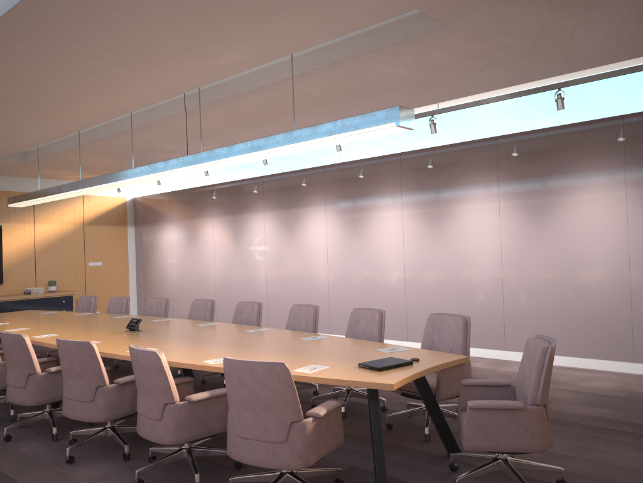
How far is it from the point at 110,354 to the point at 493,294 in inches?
199

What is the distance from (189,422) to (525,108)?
20.3 ft

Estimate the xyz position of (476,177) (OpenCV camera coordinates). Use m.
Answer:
(2.17, -0.89, 7.79)

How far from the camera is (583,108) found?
7.17m

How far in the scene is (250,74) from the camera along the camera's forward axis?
17.1ft

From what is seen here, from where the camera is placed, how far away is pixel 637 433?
4521 millimetres

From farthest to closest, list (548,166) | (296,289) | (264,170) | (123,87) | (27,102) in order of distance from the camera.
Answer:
(264,170) → (296,289) → (548,166) → (27,102) → (123,87)

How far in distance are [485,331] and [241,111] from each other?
4.46 m

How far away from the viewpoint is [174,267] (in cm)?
1262

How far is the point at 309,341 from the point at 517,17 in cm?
309

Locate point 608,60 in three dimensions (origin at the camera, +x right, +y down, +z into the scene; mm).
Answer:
(2446, -1537, 4740)

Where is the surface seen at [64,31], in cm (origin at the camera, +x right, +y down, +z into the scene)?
(-171, -140, 372)

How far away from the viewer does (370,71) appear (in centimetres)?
479

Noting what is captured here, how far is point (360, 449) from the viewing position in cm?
438

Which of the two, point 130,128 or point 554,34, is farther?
point 130,128

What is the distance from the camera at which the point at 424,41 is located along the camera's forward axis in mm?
4136

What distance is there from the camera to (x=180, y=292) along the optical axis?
41.0 feet

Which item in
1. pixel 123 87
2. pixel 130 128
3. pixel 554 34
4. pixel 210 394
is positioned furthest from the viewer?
pixel 130 128

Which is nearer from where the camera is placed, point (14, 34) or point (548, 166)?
point (14, 34)

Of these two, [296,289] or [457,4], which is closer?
[457,4]

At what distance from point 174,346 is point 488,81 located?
381 centimetres

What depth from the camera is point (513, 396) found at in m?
3.87

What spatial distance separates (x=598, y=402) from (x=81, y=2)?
5.49 meters
